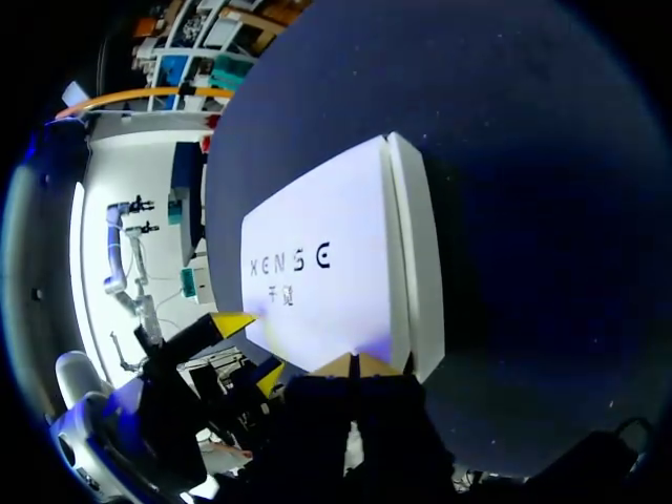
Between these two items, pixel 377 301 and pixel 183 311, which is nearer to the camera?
pixel 377 301

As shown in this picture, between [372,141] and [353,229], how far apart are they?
51 mm

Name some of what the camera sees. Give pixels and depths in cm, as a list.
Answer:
- box (326, 272): 12.3 cm

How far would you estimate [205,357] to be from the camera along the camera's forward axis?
1.520m

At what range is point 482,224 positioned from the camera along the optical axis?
110 millimetres

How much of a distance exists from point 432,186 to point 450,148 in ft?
0.096

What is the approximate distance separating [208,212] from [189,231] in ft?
2.156

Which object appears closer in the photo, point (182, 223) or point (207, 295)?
point (182, 223)

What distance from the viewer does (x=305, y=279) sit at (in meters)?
0.138

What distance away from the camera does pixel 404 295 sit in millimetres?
103

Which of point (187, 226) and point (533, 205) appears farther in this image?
point (187, 226)

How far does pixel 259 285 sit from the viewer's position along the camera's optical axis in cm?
18.8

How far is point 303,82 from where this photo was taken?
198 millimetres

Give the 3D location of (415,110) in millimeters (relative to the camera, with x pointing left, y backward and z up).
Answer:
(-46, -123, 113)

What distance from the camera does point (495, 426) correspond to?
0.109 m

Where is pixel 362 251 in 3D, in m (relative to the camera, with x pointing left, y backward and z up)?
(-0.006, -0.106, 0.008)

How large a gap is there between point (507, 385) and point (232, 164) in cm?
54.4

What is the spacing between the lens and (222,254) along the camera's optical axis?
1.587ft
